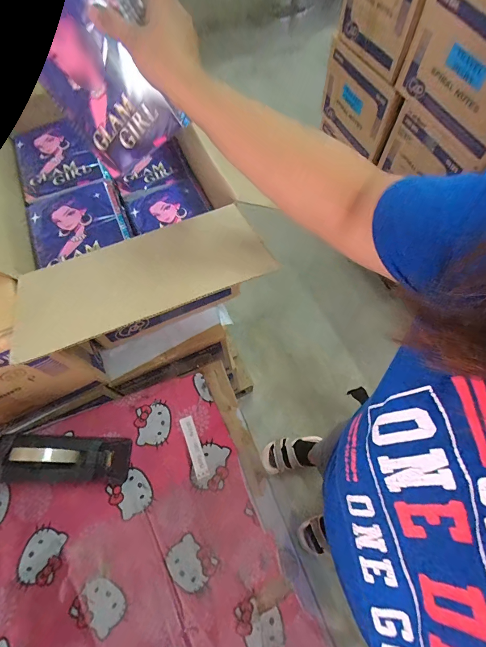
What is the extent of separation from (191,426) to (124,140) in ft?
1.634

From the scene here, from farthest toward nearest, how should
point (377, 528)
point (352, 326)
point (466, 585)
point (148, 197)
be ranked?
point (352, 326), point (148, 197), point (377, 528), point (466, 585)

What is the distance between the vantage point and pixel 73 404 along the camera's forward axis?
2.287ft

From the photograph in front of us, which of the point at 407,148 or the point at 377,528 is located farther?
the point at 407,148

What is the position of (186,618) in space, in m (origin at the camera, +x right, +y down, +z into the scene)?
(-0.091, 0.480, 0.526)

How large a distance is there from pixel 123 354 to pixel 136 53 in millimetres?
532

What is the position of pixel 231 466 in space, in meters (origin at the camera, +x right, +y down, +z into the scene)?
(-0.022, 0.270, 0.611)

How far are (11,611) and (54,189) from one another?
722 millimetres

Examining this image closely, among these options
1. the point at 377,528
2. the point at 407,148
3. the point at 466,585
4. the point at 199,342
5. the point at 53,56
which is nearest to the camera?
the point at 466,585

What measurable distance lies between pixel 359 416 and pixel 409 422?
60 mm

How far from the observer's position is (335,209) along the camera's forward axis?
354mm

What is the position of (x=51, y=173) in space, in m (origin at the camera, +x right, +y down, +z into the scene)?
(-0.362, -0.284, 0.611)

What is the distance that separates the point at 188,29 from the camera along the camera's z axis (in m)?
0.340

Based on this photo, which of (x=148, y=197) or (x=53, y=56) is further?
(x=148, y=197)

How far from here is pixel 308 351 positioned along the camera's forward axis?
56.68 inches

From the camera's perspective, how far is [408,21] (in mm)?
858

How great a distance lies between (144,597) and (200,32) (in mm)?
2958

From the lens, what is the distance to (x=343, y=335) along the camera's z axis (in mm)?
1428

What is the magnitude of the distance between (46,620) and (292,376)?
106.8 centimetres

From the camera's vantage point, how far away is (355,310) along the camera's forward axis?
4.573ft

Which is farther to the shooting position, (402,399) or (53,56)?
(53,56)

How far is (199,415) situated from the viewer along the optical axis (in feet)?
2.127

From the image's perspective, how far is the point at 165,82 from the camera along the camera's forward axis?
0.345m
